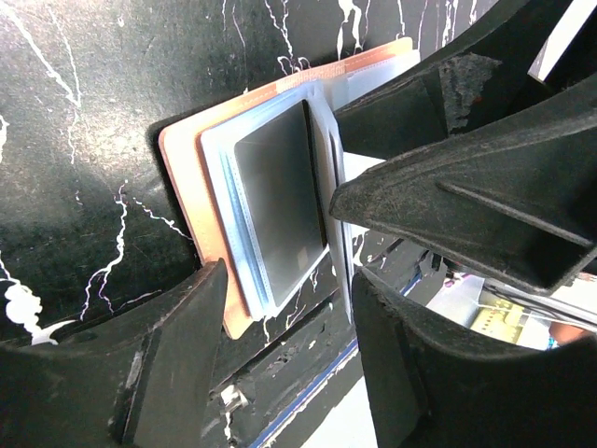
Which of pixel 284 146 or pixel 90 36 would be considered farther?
pixel 284 146

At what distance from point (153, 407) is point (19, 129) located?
0.253 feet

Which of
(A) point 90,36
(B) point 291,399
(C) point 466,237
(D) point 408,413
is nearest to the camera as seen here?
(D) point 408,413

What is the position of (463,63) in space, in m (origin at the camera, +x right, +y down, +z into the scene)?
(0.069, -0.066, 0.147)

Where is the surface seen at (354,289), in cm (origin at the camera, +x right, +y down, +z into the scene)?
(2.4, 2.5, 14.4)

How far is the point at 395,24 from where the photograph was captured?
0.211 m

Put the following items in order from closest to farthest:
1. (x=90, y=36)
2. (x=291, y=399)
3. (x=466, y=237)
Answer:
(x=90, y=36), (x=466, y=237), (x=291, y=399)

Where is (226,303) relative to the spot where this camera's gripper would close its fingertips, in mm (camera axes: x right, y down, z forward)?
(-28, 16, 17)

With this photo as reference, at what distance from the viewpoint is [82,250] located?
114 millimetres

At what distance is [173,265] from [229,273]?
0.087 feet

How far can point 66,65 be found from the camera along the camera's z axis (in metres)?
0.097

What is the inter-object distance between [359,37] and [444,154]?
0.112 metres

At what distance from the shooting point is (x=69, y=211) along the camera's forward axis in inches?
4.26

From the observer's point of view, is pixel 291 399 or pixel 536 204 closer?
pixel 536 204

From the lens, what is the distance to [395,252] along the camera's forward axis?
12.63 inches

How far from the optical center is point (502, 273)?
123 millimetres

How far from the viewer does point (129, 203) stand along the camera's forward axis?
122 mm

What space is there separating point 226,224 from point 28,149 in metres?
0.069

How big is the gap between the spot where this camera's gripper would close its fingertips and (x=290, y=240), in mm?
35

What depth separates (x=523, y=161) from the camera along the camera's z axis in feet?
0.354

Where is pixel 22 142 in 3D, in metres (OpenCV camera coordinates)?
(-0.070, -0.022, 0.095)

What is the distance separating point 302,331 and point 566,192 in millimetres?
170

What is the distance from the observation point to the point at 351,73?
17.6cm

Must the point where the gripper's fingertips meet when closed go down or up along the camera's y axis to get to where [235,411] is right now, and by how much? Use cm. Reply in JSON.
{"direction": "down", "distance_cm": 8.8}

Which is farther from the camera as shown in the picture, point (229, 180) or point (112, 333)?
point (229, 180)

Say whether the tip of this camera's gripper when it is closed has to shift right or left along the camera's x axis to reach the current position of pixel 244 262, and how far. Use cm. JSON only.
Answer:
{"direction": "left", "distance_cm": 1.9}

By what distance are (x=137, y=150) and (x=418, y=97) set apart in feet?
0.377
